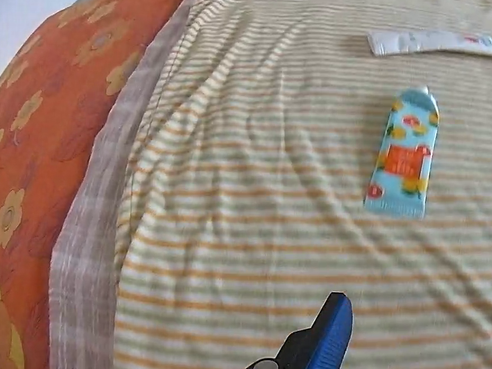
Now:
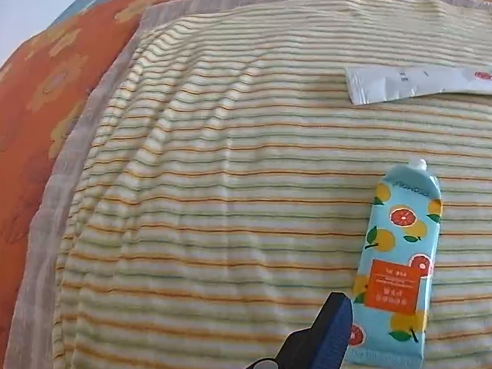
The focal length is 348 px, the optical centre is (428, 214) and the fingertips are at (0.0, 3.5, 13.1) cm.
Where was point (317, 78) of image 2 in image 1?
[346, 37]
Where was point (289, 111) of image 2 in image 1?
[326, 58]
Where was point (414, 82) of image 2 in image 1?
[419, 41]
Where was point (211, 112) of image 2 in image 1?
[265, 56]
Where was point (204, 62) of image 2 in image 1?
[255, 23]
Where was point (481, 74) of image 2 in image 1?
[469, 39]
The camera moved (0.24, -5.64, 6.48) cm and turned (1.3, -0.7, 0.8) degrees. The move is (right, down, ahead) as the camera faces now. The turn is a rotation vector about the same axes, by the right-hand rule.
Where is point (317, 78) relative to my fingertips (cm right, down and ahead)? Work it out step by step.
Match in image 1: (346, 37)
Lens distortion: too large to triangulate
Estimated depth ~ 20.3 cm
Right of the camera ~ -7.1 cm
Down from the camera ~ -8.7 cm
Offset = (right, down, depth) - fingertips = (-7.1, -8.7, 20.3) - (0.0, 3.5, 13.1) = (-7.1, -12.2, 7.2) cm
Would closing now pinch that exact spot? no
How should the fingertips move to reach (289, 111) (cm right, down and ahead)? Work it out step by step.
Match in image 1: (326, 58)
Lens distortion: too large to triangulate
Estimated depth ~ 18.4 cm
Right of the camera ~ -8.1 cm
Down from the camera ~ -6.0 cm
Offset = (right, down, depth) - fingertips = (-8.1, -6.0, 18.4) - (0.0, 3.5, 13.1) = (-8.1, -9.5, 5.3) cm
Would closing now pinch that exact spot? no
